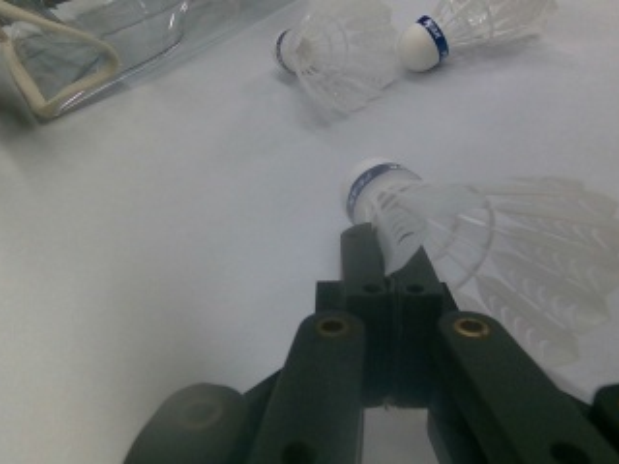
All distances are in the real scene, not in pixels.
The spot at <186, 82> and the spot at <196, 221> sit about 5.6 inches from each other.
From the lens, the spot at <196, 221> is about 8.0 inches away.
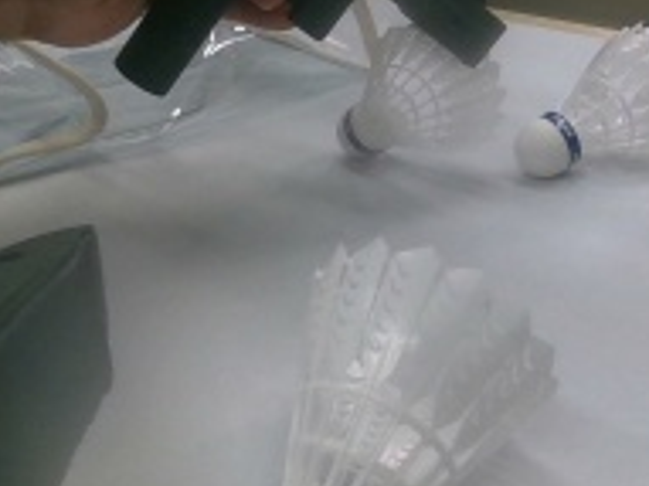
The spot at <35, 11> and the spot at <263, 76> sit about 9.2 inches from each other.
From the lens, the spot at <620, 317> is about 9.0 inches away.
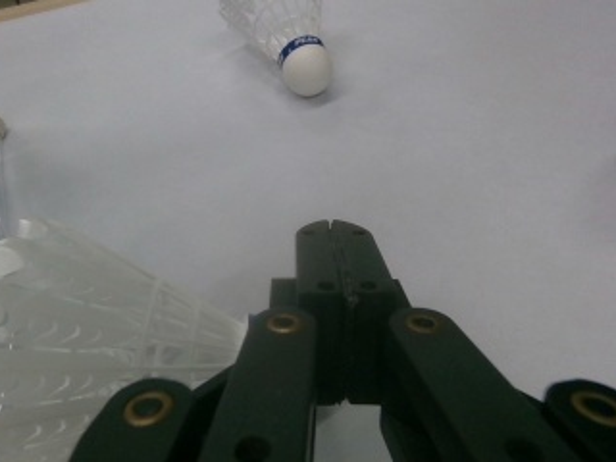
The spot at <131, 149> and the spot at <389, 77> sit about 5.6 inches from each other.
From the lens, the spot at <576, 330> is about 5.3 inches away.
